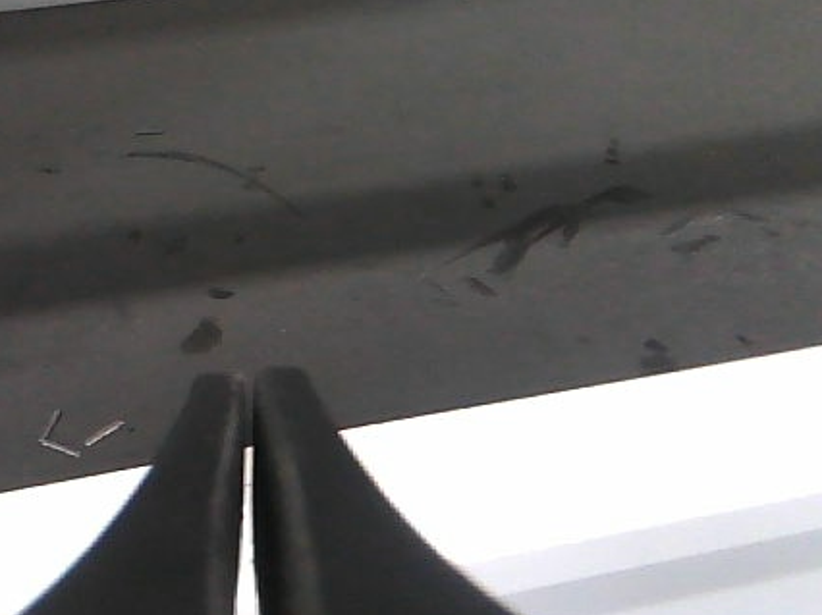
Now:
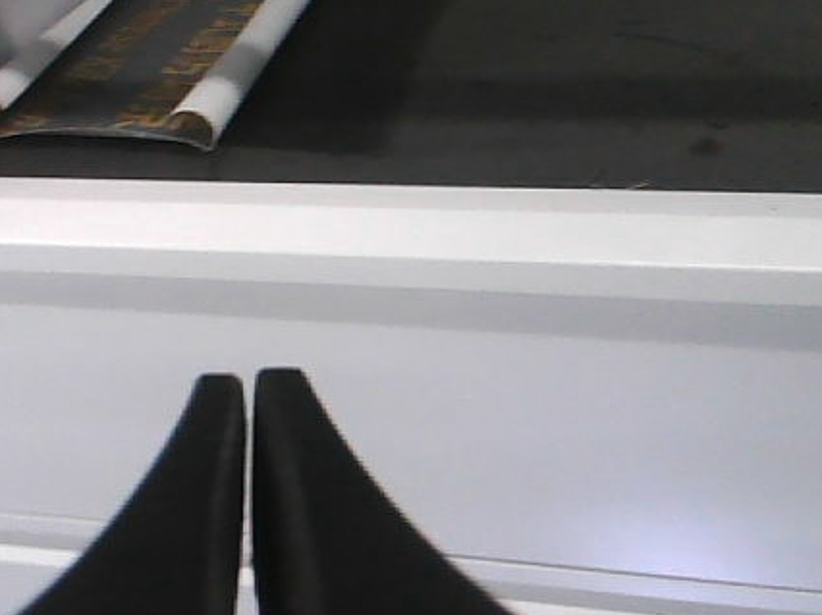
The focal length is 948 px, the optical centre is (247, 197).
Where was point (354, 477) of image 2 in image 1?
on the gripper
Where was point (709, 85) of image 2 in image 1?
[222, 225]
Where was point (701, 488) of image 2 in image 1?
out of view
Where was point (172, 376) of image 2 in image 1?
out of view
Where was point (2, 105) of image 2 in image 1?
out of view
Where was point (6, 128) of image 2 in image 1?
out of view
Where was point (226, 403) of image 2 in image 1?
on the gripper
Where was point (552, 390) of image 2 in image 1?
out of view
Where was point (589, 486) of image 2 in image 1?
out of view
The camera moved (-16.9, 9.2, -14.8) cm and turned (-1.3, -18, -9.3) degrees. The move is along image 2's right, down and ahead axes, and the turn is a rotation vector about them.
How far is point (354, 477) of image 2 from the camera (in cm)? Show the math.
Same point in image 1: it moves with the camera, so can't triangulate
Depth by eye ≈ 9.0 cm
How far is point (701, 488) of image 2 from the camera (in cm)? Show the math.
Same point in image 1: out of view, so can't triangulate
Depth by eye ≈ 49.3 cm
